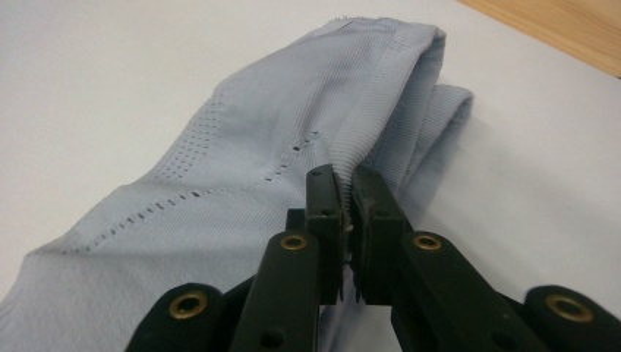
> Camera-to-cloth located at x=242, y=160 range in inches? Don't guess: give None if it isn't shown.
6.0
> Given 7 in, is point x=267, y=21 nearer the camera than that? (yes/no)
No
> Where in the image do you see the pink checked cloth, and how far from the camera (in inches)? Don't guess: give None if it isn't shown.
None
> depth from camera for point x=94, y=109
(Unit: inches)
8.1
